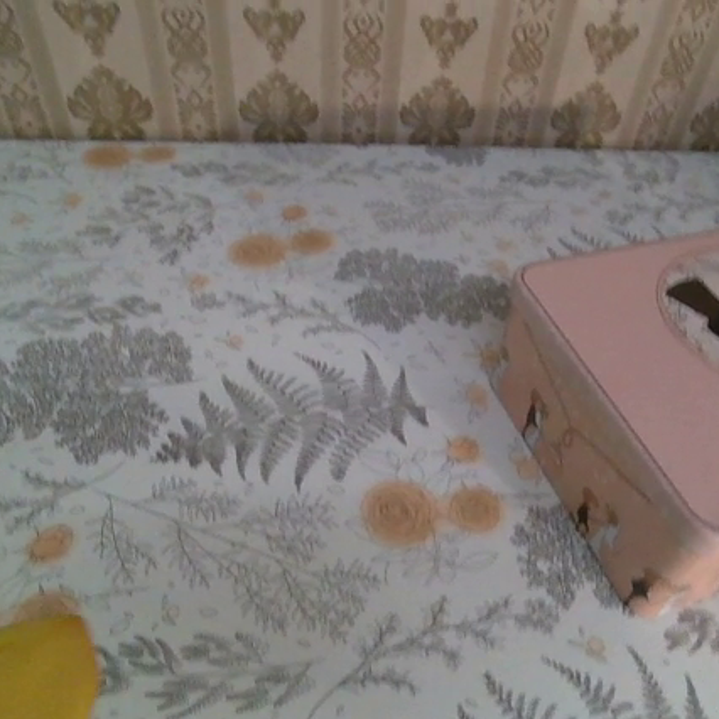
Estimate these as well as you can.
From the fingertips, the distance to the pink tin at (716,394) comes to 26.5 centimetres.
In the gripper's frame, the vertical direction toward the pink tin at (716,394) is down.
